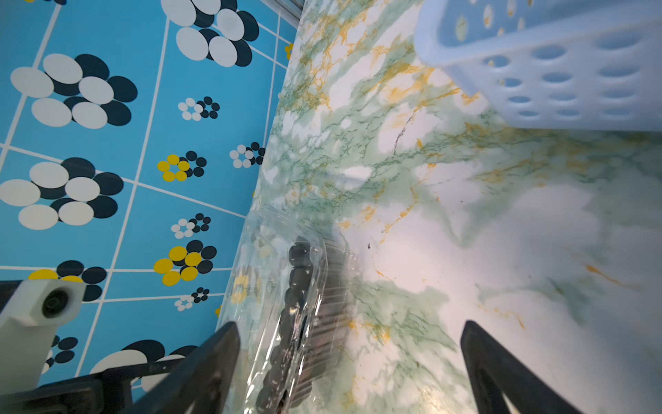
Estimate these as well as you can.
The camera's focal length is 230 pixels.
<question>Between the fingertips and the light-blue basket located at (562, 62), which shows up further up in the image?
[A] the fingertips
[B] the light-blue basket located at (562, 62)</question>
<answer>[B]</answer>
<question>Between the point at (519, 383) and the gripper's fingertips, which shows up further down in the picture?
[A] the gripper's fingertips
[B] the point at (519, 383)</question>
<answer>[B]</answer>
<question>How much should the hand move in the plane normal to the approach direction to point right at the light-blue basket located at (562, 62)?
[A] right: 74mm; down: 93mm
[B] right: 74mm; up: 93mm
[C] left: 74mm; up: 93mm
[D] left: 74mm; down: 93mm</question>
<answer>[B]</answer>
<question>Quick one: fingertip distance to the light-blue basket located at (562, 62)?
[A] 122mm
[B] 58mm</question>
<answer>[A]</answer>
